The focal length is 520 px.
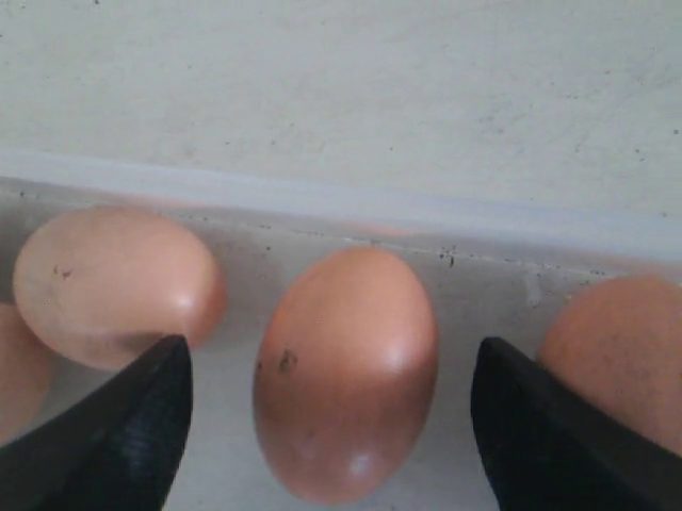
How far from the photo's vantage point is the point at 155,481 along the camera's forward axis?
9.8 cm

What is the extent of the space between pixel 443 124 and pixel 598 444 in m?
0.093

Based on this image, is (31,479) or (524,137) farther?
(524,137)

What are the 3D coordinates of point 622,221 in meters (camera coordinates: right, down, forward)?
(0.071, -0.003, 0.132)

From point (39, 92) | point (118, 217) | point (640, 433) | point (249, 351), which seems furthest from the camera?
point (39, 92)

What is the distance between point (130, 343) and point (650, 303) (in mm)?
109

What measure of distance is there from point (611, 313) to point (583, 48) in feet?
0.251

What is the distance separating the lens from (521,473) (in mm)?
96

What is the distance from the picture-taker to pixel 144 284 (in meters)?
0.124

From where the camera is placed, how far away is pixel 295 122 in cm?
15.9

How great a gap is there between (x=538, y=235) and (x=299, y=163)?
0.231ft

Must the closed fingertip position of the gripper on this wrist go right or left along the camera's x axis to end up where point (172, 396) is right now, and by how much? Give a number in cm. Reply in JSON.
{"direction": "left", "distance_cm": 3.2}

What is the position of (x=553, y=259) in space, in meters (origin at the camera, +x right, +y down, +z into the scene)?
(0.055, 0.007, 0.135)

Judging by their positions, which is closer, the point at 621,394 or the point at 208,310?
the point at 621,394

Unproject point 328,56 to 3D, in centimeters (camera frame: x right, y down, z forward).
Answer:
(-0.3, -5.3, 15.8)

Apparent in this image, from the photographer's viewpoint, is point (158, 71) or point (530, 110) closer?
point (530, 110)

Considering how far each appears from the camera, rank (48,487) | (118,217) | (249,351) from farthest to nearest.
(249,351), (118,217), (48,487)

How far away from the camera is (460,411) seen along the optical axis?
139 mm

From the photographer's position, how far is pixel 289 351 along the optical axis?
4.37 inches

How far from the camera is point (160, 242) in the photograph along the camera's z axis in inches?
5.09

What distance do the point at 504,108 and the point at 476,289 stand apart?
0.049 m

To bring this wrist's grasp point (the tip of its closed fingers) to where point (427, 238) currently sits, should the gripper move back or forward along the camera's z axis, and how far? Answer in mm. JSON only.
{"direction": "forward", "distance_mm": 25}

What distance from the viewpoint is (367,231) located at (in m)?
0.150

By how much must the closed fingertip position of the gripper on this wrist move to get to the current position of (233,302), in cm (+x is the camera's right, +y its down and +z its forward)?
(-3.1, -1.1, 3.8)

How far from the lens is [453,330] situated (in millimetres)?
141

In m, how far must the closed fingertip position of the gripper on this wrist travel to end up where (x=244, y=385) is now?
0.048

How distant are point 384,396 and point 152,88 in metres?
0.127
